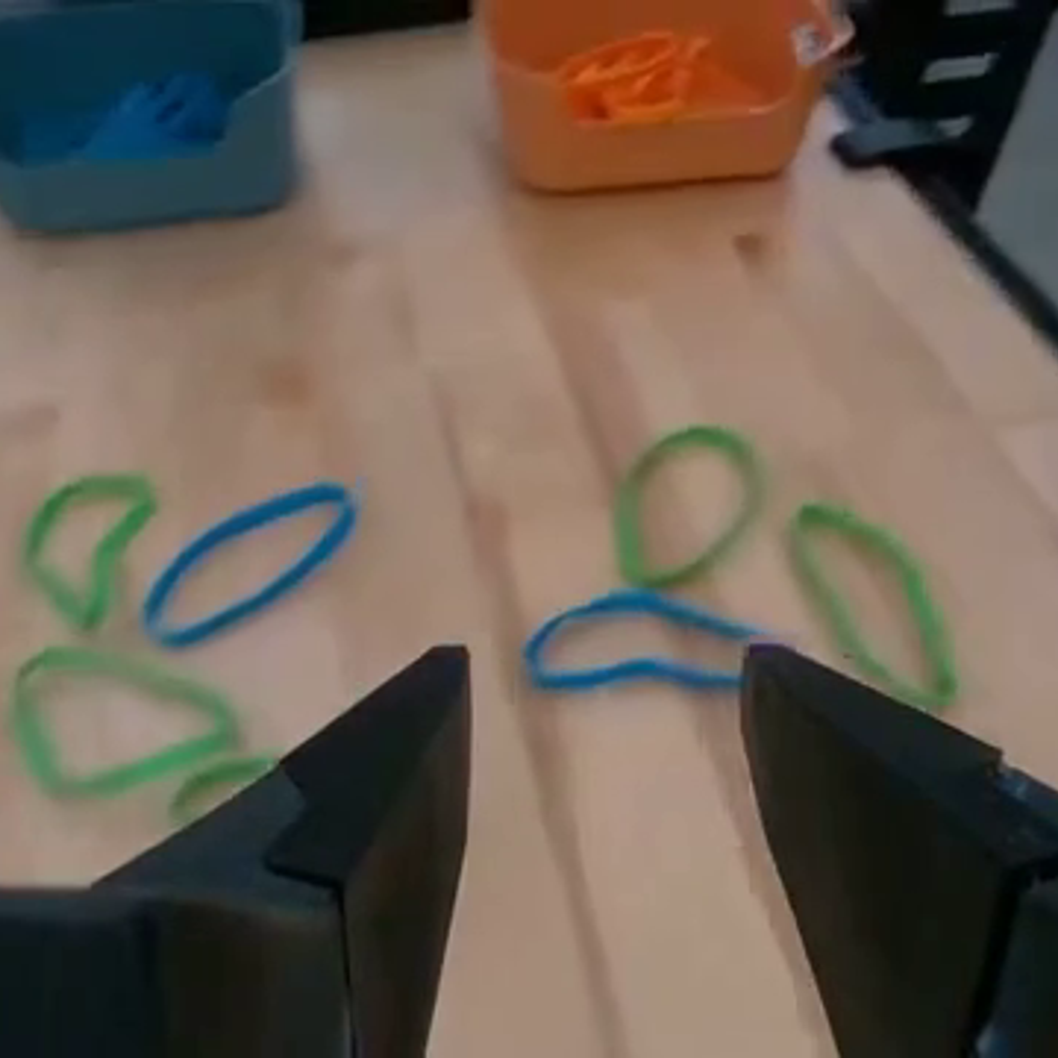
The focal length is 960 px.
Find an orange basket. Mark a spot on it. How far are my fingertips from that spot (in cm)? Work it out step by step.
Where the fingertips would meet: at (610, 705), depth ≈ 11.0 cm
Orange basket: at (653, 89), depth ≈ 42.6 cm
Ahead = object depth - fingertip depth = 42.6 - 11.0 = 31.6 cm
Right of the fingertips ≈ 4.9 cm
Down from the fingertips ≈ -22.1 cm
Total distance = √(ahead² + right² + down²) = √(31.6² + 4.9² + (-22.1)²) = 38.9 cm
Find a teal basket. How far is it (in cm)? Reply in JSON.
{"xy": [33, 69], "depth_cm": 45.2}
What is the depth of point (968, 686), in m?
0.271
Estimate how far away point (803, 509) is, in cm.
31.2
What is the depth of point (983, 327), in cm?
37.1
